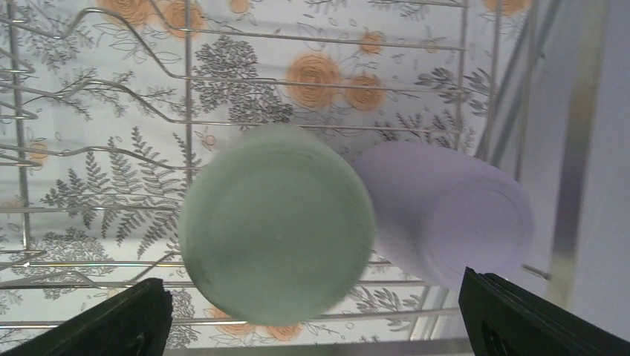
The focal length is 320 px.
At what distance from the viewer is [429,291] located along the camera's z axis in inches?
10.83

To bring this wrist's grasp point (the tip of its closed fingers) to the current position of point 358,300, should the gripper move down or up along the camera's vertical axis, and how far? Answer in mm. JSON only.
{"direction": "down", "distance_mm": 67}

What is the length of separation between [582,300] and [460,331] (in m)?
0.104

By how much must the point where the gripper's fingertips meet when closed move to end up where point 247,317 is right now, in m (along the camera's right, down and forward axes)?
(-0.024, 0.009, 0.005)

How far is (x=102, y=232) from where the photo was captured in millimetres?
244

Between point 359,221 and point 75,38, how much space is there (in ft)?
0.836

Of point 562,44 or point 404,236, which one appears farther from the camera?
point 562,44

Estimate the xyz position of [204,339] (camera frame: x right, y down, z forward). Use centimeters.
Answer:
(-9.2, 13.1, 26.2)

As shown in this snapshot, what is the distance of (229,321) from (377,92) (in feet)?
0.726

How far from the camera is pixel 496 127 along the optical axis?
0.264 metres

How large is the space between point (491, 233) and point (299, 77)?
176 mm

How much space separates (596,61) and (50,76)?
335mm

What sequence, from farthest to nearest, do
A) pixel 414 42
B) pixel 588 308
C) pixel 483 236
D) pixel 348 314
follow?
pixel 348 314 > pixel 414 42 > pixel 588 308 > pixel 483 236

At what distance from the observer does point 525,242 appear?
134 mm

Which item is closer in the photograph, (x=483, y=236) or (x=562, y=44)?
(x=483, y=236)

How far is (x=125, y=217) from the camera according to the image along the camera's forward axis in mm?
245

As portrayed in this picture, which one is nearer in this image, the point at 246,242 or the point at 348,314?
the point at 246,242

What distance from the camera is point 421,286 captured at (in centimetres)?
27.4

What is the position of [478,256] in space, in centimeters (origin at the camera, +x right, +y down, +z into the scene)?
(6.8, 3.2, 13.2)

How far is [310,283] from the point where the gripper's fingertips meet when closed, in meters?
0.006

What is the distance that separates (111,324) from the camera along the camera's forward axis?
0.070 metres

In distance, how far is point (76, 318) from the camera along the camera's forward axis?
6.8 centimetres

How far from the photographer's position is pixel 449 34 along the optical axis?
0.827 ft

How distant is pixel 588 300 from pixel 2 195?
0.416 meters

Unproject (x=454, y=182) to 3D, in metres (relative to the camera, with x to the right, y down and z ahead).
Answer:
(0.055, 0.001, 0.126)

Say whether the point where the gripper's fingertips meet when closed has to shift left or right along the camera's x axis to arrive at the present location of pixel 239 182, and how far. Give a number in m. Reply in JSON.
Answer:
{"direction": "left", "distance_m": 0.024}

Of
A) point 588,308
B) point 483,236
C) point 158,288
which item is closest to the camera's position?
point 158,288
